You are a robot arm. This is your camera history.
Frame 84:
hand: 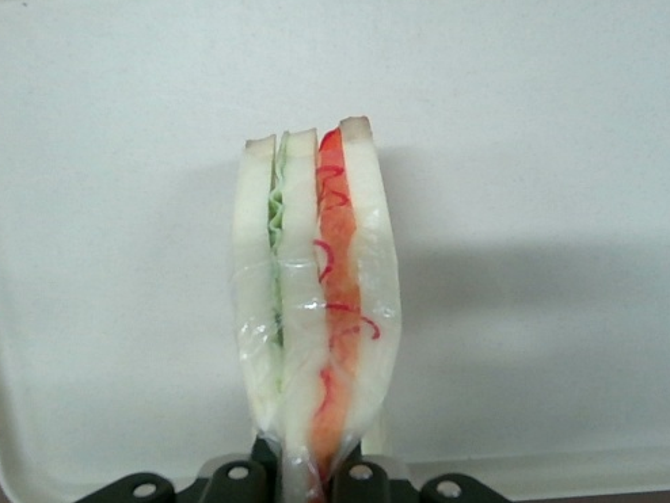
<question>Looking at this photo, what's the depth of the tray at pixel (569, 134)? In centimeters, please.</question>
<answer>23.5 cm</answer>
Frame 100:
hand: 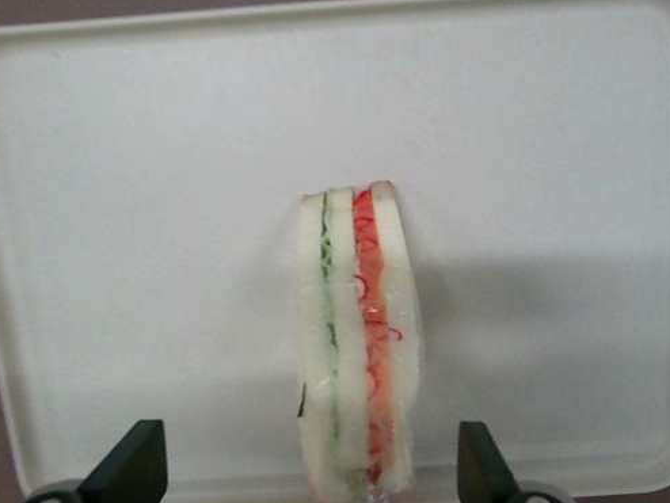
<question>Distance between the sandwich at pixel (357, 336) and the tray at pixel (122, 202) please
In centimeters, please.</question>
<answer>14.9 cm</answer>
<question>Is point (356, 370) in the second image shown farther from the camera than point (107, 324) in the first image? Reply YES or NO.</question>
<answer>NO</answer>
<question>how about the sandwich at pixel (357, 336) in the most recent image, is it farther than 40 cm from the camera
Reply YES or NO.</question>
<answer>NO</answer>
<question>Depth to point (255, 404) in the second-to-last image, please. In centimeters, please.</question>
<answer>14.3 cm</answer>
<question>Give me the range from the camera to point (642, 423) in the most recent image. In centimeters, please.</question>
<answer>28.3 cm</answer>
